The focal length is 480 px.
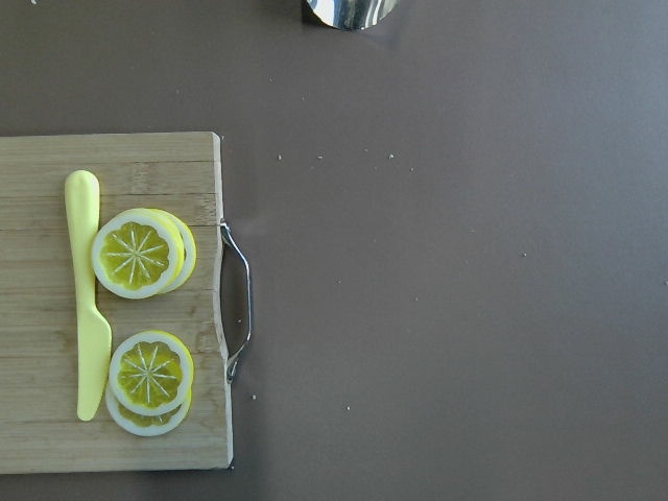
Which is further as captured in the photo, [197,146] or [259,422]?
[259,422]

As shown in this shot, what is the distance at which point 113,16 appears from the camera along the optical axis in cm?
34.6

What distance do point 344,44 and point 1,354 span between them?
1.082 feet

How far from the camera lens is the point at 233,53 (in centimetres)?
34.8

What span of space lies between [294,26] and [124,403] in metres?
0.291

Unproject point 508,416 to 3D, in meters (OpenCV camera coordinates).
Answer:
(0.129, 0.125, 0.359)

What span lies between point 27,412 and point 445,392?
0.301 metres

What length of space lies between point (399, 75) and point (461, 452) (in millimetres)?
282

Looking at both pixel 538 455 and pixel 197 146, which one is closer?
pixel 197 146

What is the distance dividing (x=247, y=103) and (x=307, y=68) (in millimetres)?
50

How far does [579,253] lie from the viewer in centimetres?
35.6

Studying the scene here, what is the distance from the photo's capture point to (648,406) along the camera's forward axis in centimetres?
36.1

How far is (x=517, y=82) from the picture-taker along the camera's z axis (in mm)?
352

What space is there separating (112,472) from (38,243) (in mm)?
175

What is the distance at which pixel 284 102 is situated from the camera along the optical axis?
35.0 cm

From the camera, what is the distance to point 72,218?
32.7cm

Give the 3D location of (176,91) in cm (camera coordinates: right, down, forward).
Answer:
(-11.5, -11.4, 34.9)

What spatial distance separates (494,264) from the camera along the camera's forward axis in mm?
356

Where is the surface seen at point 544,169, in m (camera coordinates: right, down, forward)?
(0.153, -0.058, 0.354)

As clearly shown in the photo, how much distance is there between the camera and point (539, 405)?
359 mm
